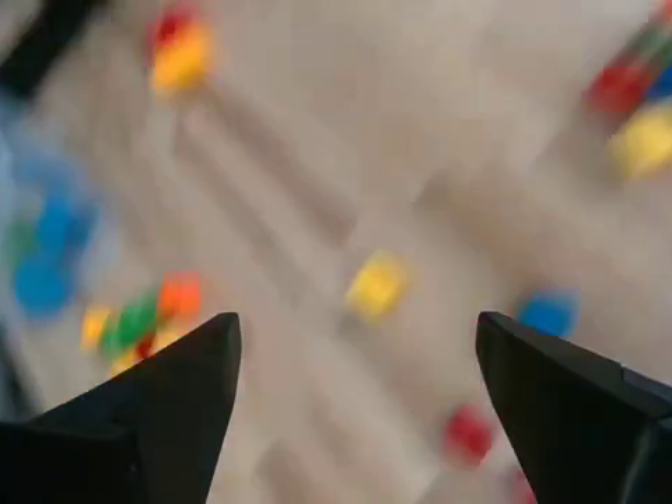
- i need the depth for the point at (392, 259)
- 15.0 in.
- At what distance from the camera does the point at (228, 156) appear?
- 17.9 in.
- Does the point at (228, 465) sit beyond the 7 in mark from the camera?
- Yes.
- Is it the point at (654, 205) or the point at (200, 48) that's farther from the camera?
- The point at (200, 48).
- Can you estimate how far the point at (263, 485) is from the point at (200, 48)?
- 17.3 in.
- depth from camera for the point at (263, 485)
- 15.4 in.
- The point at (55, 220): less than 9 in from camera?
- No.
